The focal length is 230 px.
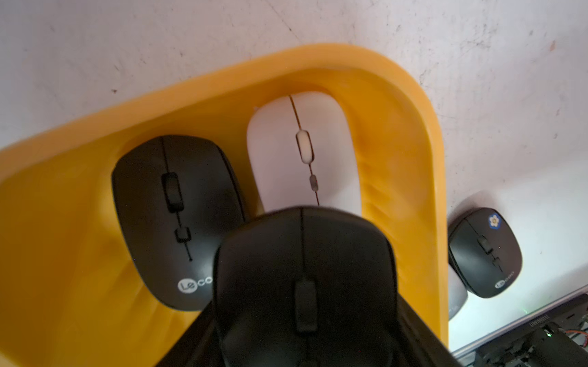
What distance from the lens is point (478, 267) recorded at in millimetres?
190

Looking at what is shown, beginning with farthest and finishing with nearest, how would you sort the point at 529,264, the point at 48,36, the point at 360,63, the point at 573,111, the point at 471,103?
the point at 529,264, the point at 573,111, the point at 471,103, the point at 48,36, the point at 360,63

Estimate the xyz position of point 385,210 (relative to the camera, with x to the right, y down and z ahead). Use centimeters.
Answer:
(5.7, 1.5, 13.9)

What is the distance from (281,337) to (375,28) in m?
0.142

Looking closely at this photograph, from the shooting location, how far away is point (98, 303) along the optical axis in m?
0.106

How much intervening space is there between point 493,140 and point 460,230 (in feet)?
0.237

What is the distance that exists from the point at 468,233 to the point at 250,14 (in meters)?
0.216

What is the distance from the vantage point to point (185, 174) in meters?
0.110

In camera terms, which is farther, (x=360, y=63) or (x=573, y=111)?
(x=573, y=111)

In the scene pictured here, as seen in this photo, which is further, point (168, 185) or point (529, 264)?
point (529, 264)

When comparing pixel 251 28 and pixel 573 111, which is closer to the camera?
pixel 251 28

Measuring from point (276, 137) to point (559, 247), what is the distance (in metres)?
0.362

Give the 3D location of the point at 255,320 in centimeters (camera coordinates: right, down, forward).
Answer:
(-1.0, 3.5, 6.6)

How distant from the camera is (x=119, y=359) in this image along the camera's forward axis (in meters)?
0.106

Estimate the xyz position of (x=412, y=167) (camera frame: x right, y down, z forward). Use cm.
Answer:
(5.3, -0.7, 9.9)

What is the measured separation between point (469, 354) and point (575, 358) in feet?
0.380

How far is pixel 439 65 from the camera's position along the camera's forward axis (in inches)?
5.44

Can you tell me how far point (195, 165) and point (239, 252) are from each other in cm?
5.9

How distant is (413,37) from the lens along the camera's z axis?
0.128m

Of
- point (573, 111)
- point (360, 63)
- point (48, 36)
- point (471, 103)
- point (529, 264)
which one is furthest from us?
point (529, 264)

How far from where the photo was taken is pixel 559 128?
18.3 centimetres

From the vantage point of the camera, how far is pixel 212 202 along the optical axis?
114 millimetres

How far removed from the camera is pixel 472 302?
0.255m
